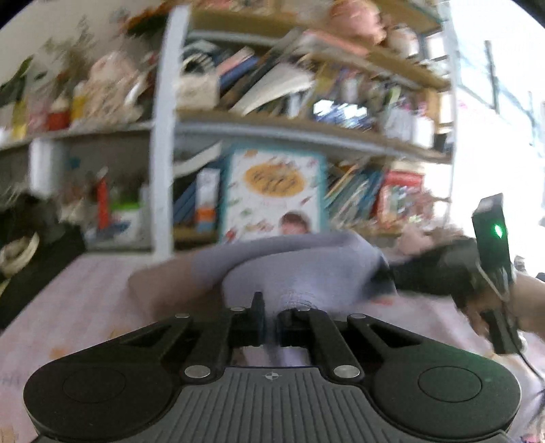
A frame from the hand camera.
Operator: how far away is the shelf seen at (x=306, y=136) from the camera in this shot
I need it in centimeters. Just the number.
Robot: 69.9
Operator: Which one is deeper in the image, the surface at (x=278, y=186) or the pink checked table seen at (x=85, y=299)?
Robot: surface at (x=278, y=186)
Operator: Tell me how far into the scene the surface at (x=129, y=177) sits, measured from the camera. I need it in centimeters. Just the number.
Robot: 70.0
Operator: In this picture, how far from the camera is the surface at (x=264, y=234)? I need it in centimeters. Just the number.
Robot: 55.9
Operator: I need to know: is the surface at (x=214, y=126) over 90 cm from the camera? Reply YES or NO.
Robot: NO.
